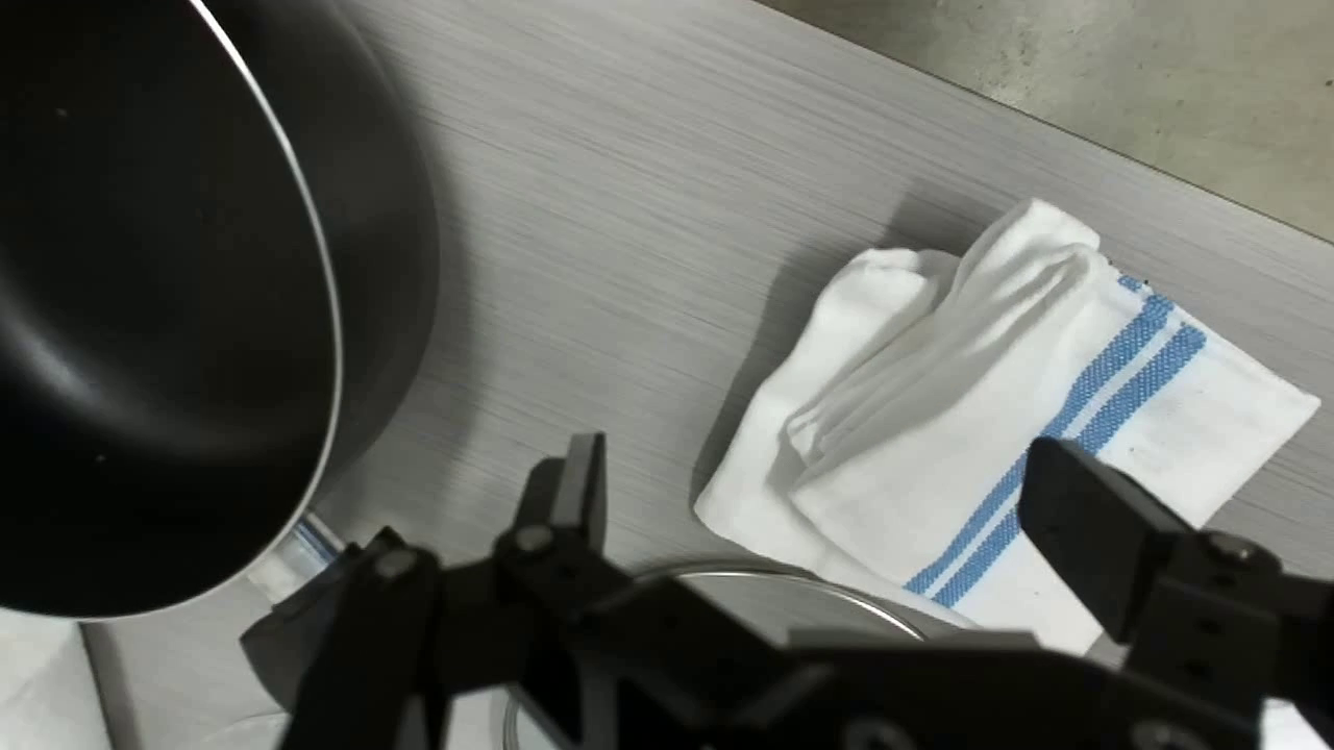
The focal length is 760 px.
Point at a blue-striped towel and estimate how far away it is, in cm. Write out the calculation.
Location: (969, 439)
Edges: (895, 585), (1125, 277)
Size in the image = sqrt((1125 - 895)^2 + (585 - 277)^2) = 384 px
Physical size: about 14.5 cm
Distance from the camera = focal length * physical size / size in the image = 760 * 14.5 / 384 = 28.7 cm
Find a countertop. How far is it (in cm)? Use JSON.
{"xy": [585, 208], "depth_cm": 29.3}
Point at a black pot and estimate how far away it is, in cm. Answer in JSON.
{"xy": [208, 314], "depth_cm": 32.9}
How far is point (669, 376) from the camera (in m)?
0.317
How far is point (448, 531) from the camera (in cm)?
36.1
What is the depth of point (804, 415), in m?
0.307
